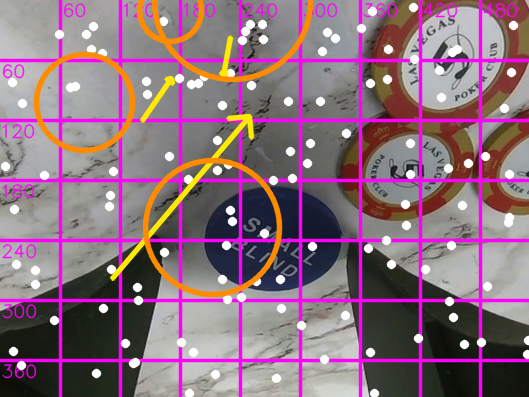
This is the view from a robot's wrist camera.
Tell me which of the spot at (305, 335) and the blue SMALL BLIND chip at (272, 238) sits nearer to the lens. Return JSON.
{"answer": "blue SMALL BLIND chip at (272, 238)"}

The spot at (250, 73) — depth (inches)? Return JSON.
{"answer_in": 4.4}

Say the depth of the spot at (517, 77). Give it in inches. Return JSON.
{"answer_in": 4.3}

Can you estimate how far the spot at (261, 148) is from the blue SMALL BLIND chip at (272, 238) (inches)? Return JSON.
{"answer_in": 1.4}

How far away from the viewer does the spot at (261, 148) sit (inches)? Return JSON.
{"answer_in": 5.0}

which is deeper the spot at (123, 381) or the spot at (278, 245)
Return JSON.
{"answer": "spot at (278, 245)"}

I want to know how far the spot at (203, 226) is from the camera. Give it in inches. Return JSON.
{"answer_in": 5.7}

